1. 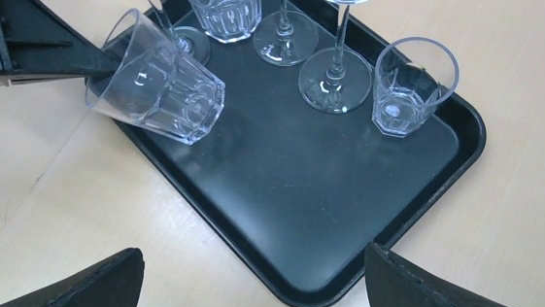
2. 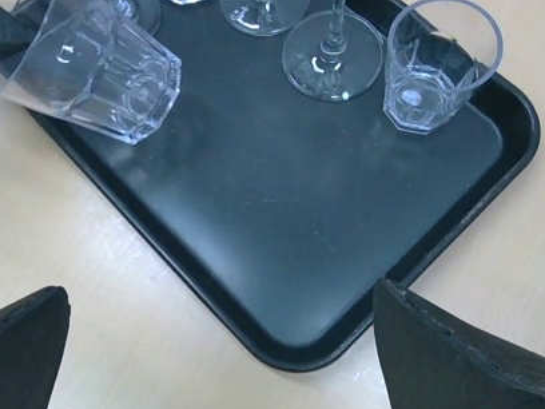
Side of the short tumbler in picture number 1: right.
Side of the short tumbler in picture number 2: right.
